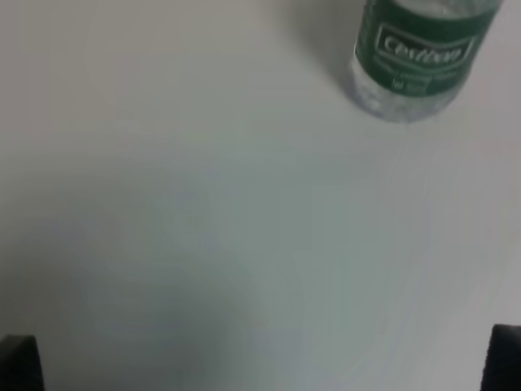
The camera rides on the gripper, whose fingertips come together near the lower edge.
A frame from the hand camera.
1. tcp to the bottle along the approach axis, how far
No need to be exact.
184 mm
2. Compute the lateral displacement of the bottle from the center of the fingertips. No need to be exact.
right by 78 mm
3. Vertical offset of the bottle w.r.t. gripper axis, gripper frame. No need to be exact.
up by 47 mm
